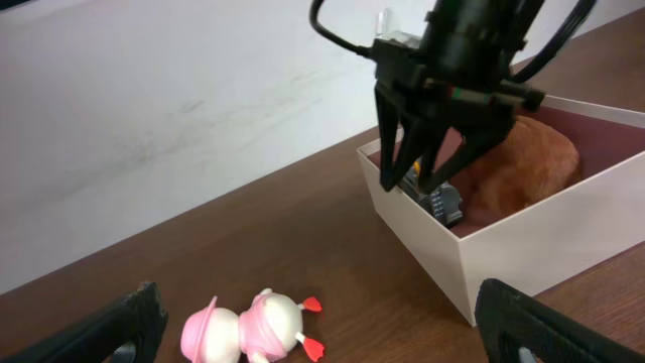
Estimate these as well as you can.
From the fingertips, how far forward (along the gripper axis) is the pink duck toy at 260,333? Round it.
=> About 12 centimetres along the axis.
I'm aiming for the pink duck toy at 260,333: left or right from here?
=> My answer: left.
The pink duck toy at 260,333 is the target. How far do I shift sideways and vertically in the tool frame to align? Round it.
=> Shift 5 centimetres to the left and 16 centimetres down.
